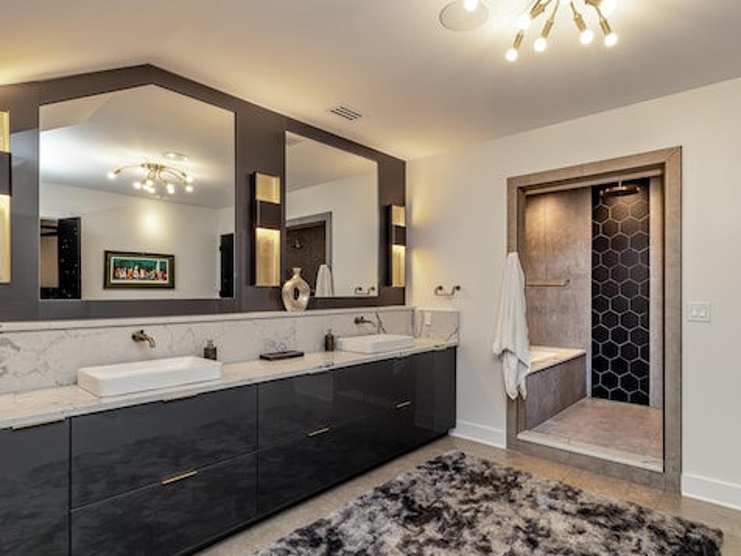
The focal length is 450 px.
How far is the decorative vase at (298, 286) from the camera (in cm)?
305.7
